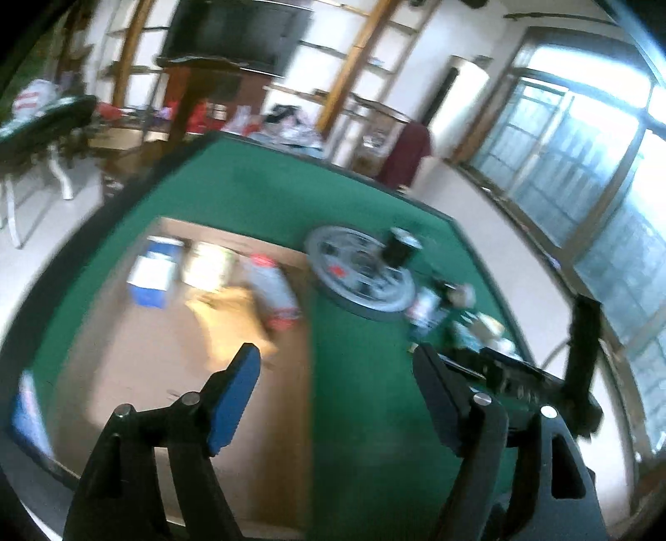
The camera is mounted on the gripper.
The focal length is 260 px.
Input: What's the range from the camera to the pale cream case at pixel (208, 266)?
[a] 118mm
[b] 255mm
[c] 553mm
Output: b
Input: What's the range from the camera to the yellow padded envelope at pixel (233, 321)?
[a] 572mm
[b] 350mm
[c] 214mm
[d] 131mm
Output: c
Input: What's the range from the camera to the spot at (231, 264)?
[a] 87mm
[b] 287mm
[c] 48mm
[d] 158mm
Output: b
Input: What's the range from the camera to the cardboard tray at pixel (137, 375)?
[a] 484mm
[b] 336mm
[c] 161mm
[d] 233mm
Output: c
Input: What's the range from the camera to the green table at pixel (258, 196)?
[a] 431mm
[b] 267mm
Output: a
